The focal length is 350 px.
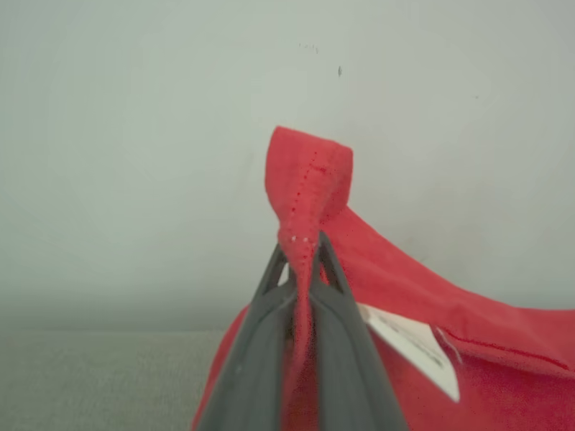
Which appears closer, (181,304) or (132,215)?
(132,215)

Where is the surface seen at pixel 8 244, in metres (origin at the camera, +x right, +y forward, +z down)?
(-0.330, 0.416, 0.035)

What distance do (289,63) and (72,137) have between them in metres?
0.231

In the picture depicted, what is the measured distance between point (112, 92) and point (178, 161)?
0.298 feet

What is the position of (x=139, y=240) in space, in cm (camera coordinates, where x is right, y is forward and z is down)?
(-18.1, 43.2, 3.0)

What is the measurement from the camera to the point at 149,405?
0.956ft

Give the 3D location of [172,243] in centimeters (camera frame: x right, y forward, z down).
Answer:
(-14.3, 43.9, 3.4)

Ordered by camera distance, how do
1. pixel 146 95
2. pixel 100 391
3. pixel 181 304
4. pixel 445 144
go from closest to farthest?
1. pixel 100 391
2. pixel 146 95
3. pixel 445 144
4. pixel 181 304

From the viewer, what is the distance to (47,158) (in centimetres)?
36.4

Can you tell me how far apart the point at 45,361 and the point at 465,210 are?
0.496 m

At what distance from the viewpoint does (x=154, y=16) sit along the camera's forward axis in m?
0.303

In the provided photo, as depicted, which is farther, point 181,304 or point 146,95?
point 181,304

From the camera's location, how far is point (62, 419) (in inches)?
10.73

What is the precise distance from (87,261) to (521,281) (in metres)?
0.635

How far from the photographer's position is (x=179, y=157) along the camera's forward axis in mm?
380

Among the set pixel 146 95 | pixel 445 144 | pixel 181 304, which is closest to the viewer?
pixel 146 95

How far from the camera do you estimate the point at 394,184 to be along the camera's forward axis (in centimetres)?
42.7

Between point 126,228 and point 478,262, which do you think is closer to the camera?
point 126,228

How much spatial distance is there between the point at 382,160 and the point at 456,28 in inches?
5.98

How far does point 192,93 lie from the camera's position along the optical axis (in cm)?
34.4

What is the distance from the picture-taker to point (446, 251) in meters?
0.498

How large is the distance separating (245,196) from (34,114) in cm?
22.5

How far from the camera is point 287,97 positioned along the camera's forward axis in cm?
35.5
